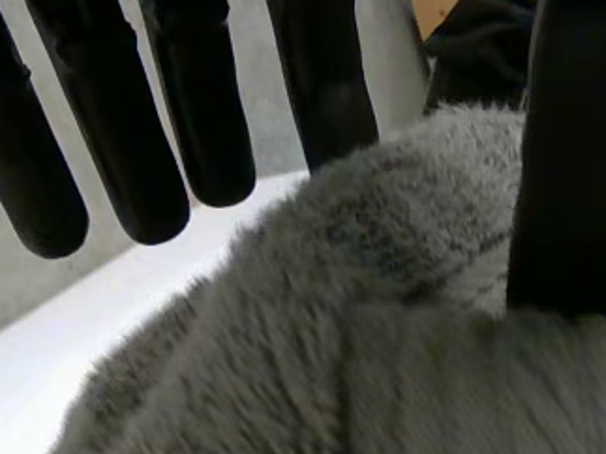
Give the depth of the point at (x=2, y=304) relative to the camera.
Maybe 0.670 m.
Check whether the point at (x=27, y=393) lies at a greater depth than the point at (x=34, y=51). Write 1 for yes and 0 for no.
0
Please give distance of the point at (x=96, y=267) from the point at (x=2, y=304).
About 0.107 m.
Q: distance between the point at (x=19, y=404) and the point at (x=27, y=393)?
That's roughly 0.015 m.
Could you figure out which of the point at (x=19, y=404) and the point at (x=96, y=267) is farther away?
Farther: the point at (x=96, y=267)
